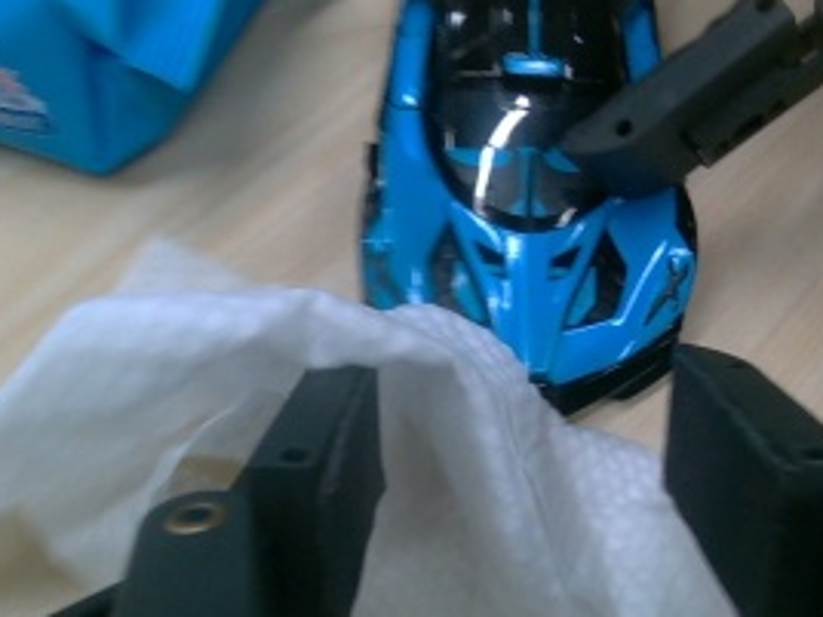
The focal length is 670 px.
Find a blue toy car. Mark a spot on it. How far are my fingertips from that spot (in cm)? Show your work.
Where the fingertips would meet: at (518, 400), depth ≈ 11.4 cm
Blue toy car: at (502, 240), depth ≈ 13.1 cm
Forward = object depth - fingertip depth = 13.1 - 11.4 = 1.7 cm
Right of the fingertips ≈ -0.2 cm
Down from the fingertips ≈ -3.0 cm
Total distance = √(forward² + right² + down²) = √(1.7² + (-0.2)² + (-3.0)²) = 3.5 cm
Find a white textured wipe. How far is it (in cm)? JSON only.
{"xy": [545, 615], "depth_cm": 8.5}
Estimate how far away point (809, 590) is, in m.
0.065
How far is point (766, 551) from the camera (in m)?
0.067
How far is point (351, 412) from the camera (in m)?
0.079
